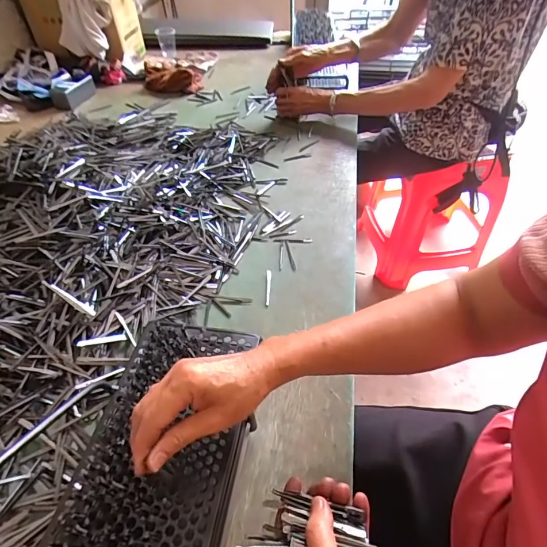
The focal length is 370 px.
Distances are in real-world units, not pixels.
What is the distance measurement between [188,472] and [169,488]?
2.1cm

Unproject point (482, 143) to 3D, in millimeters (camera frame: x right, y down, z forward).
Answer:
(560, -349, 982)

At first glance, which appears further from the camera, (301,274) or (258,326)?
(301,274)

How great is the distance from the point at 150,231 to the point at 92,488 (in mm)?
408

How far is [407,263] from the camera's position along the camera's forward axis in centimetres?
131.8

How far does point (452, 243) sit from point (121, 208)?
1426mm

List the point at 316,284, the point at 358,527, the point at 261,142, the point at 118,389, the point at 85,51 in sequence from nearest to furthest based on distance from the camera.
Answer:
the point at 358,527
the point at 118,389
the point at 316,284
the point at 261,142
the point at 85,51

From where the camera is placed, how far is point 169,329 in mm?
453

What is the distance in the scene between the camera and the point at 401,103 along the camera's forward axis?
87.5 centimetres

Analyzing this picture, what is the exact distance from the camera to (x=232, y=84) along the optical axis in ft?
4.117

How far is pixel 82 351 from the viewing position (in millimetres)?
498

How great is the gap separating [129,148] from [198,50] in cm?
73.4

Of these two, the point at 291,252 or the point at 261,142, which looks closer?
the point at 291,252

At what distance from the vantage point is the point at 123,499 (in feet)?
1.105

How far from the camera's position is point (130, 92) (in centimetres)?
113.0

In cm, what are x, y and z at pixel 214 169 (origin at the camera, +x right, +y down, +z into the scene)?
(-12.7, -22.5, 80.1)

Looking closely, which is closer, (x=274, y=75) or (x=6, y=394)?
(x=6, y=394)

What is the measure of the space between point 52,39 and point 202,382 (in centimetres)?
143.6

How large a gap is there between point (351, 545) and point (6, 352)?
0.462m

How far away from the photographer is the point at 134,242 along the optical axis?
62.2 cm

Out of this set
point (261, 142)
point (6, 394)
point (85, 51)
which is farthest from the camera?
point (85, 51)

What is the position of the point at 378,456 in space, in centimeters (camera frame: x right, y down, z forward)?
(12.4, 21.5, 44.5)

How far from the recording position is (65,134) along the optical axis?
865 millimetres
